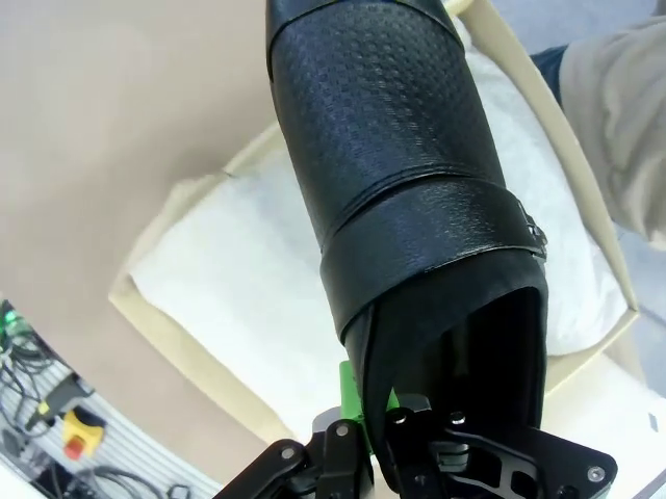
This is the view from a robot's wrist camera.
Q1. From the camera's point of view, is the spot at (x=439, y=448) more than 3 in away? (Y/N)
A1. Y.

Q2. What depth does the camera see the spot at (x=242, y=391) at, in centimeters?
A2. 41.7 cm.

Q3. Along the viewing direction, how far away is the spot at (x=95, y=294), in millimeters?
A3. 388 mm.

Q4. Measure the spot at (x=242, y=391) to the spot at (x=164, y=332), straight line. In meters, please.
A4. 0.116 m.

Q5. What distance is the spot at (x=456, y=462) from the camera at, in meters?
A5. 0.095 m.

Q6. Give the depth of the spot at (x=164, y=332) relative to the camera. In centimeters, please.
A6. 37.3 cm.

